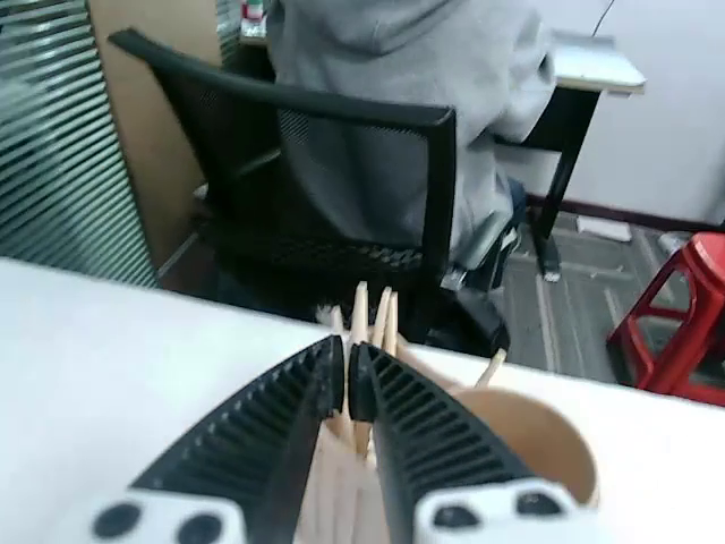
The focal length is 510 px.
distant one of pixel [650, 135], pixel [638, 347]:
pixel [650, 135]
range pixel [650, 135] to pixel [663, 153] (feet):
0.3
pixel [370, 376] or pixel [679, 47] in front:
pixel [370, 376]
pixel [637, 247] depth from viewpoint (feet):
6.8
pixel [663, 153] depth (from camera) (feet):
6.7
